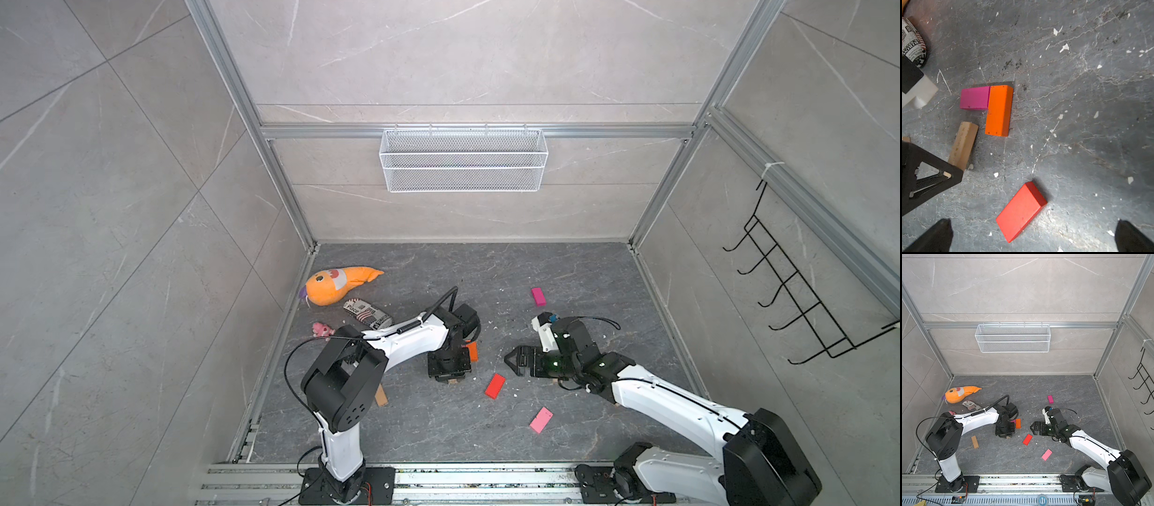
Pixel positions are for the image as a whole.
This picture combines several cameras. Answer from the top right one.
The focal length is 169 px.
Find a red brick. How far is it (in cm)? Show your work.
Position in the image: (1021, 211)
Edge pixels: (1001, 231), (1041, 187)
Span in the image = √((1041 - 1001)² + (231 - 187)²) = 59 px
Real span ≈ 6.6 cm
Depth = focal length · real span / span in the image = 169 · 6.6 / 59 = 18.9 cm
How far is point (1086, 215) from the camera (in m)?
0.16
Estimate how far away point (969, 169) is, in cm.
25.4
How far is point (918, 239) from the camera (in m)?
0.08
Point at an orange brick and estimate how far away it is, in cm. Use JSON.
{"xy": [999, 110], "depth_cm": 21.3}
